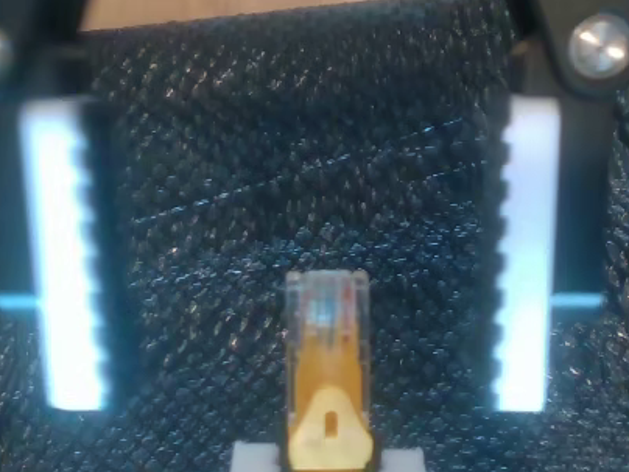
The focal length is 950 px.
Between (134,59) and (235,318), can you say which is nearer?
(235,318)

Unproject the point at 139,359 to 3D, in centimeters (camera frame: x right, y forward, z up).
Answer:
(-8.7, 47.4, -6.1)

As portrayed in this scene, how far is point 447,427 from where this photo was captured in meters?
0.447

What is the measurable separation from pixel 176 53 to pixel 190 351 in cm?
15.6

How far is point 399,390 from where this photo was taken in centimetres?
45.3

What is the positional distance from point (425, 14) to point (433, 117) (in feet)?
0.185

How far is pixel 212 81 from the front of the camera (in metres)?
0.496

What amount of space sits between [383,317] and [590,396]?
10.4cm

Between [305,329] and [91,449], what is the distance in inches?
14.39

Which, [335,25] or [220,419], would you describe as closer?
[220,419]

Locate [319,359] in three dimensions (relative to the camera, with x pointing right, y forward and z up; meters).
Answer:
(0.001, 0.132, -0.017)

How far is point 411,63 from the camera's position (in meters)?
0.483

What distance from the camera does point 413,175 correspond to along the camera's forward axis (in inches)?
18.55

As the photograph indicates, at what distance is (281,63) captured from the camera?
1.619 feet

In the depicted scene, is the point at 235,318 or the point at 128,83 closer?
the point at 235,318

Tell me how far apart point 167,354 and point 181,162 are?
0.098 m

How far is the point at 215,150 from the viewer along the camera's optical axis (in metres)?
0.487

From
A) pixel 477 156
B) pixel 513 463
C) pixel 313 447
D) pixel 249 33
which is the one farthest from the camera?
pixel 249 33

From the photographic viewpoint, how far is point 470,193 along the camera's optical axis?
0.466 m

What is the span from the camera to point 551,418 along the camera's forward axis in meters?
0.441

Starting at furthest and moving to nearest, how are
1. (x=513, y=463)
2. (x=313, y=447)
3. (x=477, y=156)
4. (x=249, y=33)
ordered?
(x=249, y=33), (x=477, y=156), (x=513, y=463), (x=313, y=447)

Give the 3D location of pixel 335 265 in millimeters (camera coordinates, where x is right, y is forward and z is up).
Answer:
(10, 469, -15)

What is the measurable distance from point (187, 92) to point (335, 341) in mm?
380
